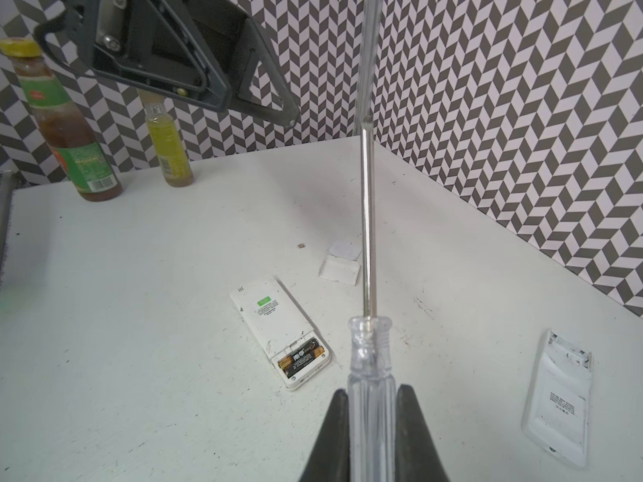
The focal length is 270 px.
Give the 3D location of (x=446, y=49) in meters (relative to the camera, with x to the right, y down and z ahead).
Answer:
(0.255, -0.363, 0.525)

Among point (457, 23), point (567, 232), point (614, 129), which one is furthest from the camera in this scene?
point (457, 23)

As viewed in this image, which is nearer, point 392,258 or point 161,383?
point 161,383

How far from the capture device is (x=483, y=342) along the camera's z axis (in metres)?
0.312

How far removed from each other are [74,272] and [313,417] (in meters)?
0.345

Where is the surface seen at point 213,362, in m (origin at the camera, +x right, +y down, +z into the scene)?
(-0.110, 0.120, 0.296)

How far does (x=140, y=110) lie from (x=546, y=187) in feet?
2.508

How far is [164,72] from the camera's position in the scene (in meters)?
0.189

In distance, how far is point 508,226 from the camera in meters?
0.489

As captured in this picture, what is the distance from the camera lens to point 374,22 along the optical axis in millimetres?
670

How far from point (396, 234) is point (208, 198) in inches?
13.52

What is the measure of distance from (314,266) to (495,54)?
18.50 inches

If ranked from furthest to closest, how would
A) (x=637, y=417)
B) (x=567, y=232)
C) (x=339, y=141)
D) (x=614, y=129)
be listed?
1. (x=339, y=141)
2. (x=567, y=232)
3. (x=614, y=129)
4. (x=637, y=417)

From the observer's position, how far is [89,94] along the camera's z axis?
54.5 cm

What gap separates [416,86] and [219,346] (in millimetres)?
633

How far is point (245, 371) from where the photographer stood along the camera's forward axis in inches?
11.37

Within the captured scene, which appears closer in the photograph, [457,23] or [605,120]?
[605,120]

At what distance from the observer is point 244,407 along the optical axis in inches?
10.38

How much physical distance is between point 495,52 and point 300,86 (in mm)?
431

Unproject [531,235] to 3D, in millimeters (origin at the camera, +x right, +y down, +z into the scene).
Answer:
(395, -11, 457)

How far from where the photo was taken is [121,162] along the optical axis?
61.5cm

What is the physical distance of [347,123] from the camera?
80.8 cm

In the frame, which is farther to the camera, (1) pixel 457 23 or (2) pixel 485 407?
(1) pixel 457 23
